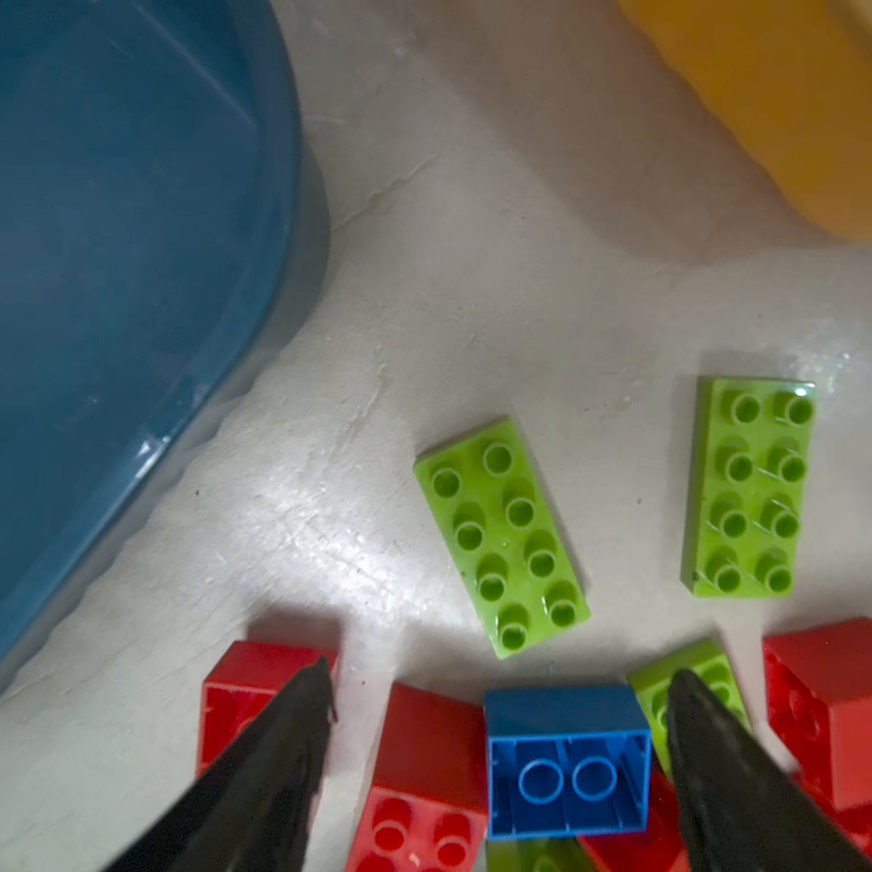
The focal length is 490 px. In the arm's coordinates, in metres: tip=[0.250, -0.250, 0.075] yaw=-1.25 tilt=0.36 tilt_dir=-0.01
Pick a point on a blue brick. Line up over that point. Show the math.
Blue brick: pixel (565, 737)
Where the gripper would land: (484, 588)
Error right in the picture ≈ 0.022 m
Error up in the picture ≈ -0.040 m
Picture right, in the arm's axes = (cos(yaw), sin(yaw)) = (cos(-1.25), sin(-1.25)) = (0.315, -0.949)
Picture up, in the arm's axes = (-sin(yaw), cos(yaw)) = (0.949, 0.315)
Move = error right · picture right + error up · picture up = 0.022 · (0.315, -0.949) + (-0.040) · (0.949, 0.315) = (-0.031, -0.033) m
Target = tip + move = (0.250, -0.250) + (-0.031, -0.033) = (0.219, -0.283) m
Distance to move = √((-0.031)² + (-0.033)²) = 0.045 m
Lined up already (within 0.02 m)? 0.045 ≥ 0.02, so no
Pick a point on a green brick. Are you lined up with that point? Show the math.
Green brick: pixel (478, 482)
Where the gripper would land: (484, 588)
Error right in the picture ≈ -0.001 m
Error up in the picture ≈ 0.029 m
Picture right, in the arm's axes = (cos(yaw), sin(yaw)) = (cos(-1.25), sin(-1.25)) = (0.315, -0.949)
Picture up, in the arm's axes = (-sin(yaw), cos(yaw)) = (0.949, 0.315)
Move = error right · picture right + error up · picture up = -0.001 · (0.315, -0.949) + 0.029 · (0.949, 0.315) = (0.027, 0.010) m
Target = tip + move = (0.250, -0.250) + (0.027, 0.010) = (0.277, -0.240) m
Distance to move = √(0.027² + 0.010²) = 0.029 m
Lined up (within 0.02 m)? 0.029 ≥ 0.02, so no
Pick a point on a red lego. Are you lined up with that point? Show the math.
Red lego: pixel (425, 815)
Where the gripper would land: (484, 588)
Error right in the picture ≈ -0.018 m
Error up in the picture ≈ -0.050 m
Picture right, in the arm's axes = (cos(yaw), sin(yaw)) = (cos(-1.25), sin(-1.25)) = (0.315, -0.949)
Picture up, in the arm's axes = (-sin(yaw), cos(yaw)) = (0.949, 0.315)
Move = error right · picture right + error up · picture up = -0.018 · (0.315, -0.949) + (-0.050) · (0.949, 0.315) = (-0.053, 0.001) m
Target = tip + move = (0.250, -0.250) + (-0.053, 0.001) = (0.197, -0.249) m
Distance to move = √((-0.053)² + 0.001²) = 0.053 m
Lined up (within 0.02 m)? 0.053 ≥ 0.02, so no
